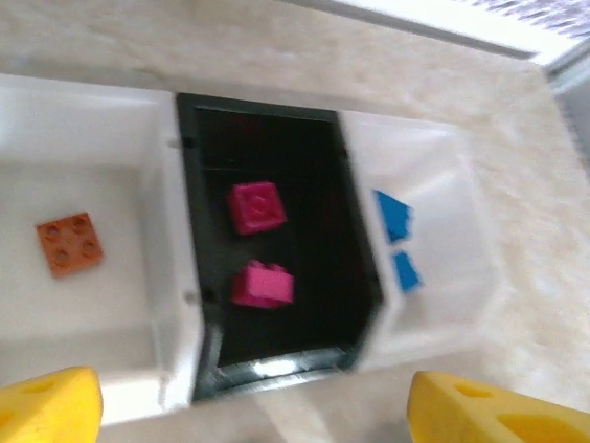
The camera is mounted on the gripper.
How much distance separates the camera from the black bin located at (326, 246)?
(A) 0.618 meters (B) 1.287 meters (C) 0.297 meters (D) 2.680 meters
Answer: C
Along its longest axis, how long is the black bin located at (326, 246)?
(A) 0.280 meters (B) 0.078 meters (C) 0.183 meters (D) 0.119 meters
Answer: C
